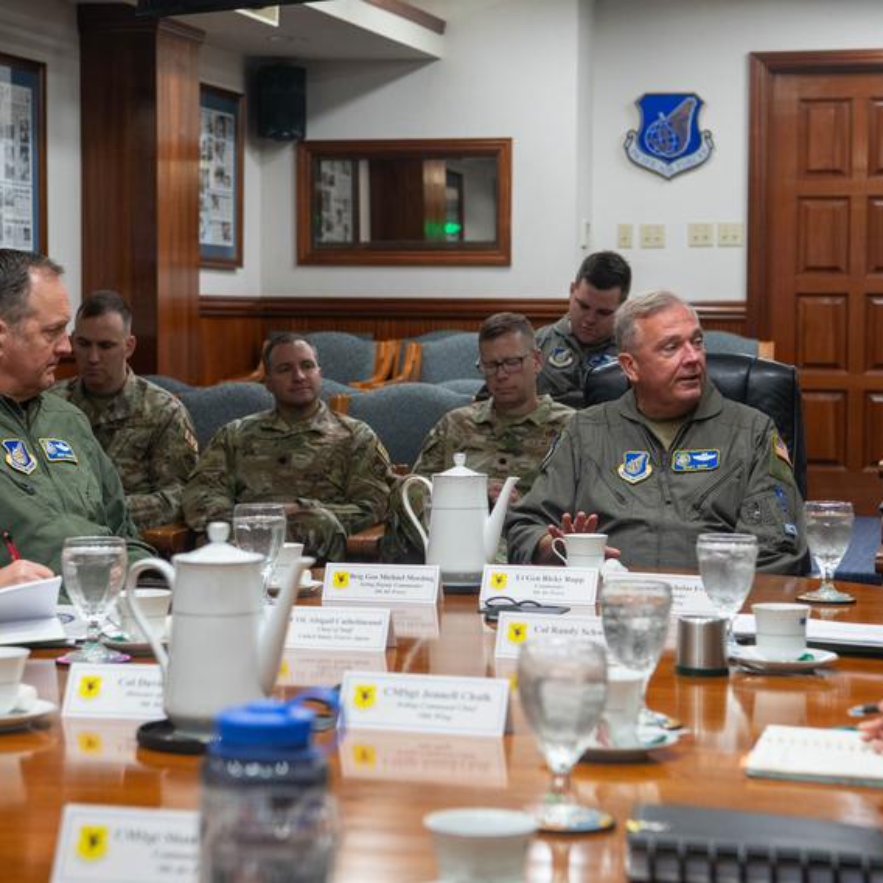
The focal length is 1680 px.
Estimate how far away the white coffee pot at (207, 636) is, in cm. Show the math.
Opposite edges: (209, 525), (209, 739)
Physical size ≈ 20.6 cm
Size in pixels = 739 − 525 = 214 px
Depth = focal length × physical size ÷ size in pixels = 1680 × 20.6 ÷ 214 = 161.7 cm
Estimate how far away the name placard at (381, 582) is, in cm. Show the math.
Opposite edges: (322, 583), (441, 585)
Physical size ≈ 19.1 cm
Size in pixels = √((441 − 322)² + (585 − 583)²) = 119 px
Depth = focal length × physical size ÷ size in pixels = 1680 × 19.1 ÷ 119 = 269.6 cm
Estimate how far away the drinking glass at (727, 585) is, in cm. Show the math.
Opposite edges: (727, 533), (727, 651)
Physical size ≈ 15.2 cm
Size in pixels = 651 − 533 = 118 px
Depth = focal length × physical size ÷ size in pixels = 1680 × 15.2 ÷ 118 = 216.4 cm
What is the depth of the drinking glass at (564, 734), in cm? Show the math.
Opposite edges: (561, 635), (567, 834)
Physical size ≈ 16.3 cm
Size in pixels = √((567 − 561)² + (834 − 635)²) = 199 px
Depth = focal length × physical size ÷ size in pixels = 1680 × 16.3 ÷ 199 = 137.6 cm
